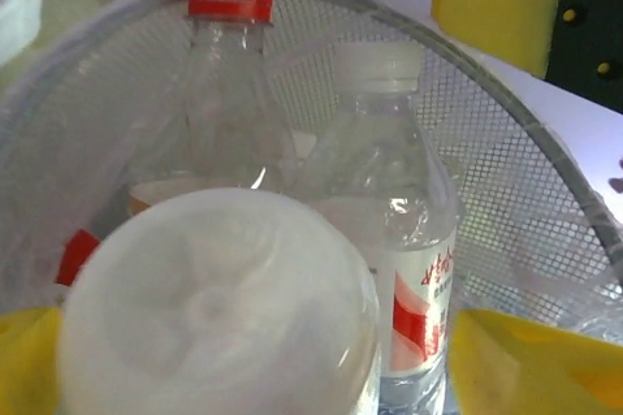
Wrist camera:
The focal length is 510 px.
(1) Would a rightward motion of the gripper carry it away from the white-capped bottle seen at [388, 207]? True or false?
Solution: false
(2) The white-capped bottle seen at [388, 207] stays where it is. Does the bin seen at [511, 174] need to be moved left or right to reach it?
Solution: left
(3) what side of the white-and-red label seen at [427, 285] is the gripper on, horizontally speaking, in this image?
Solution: left
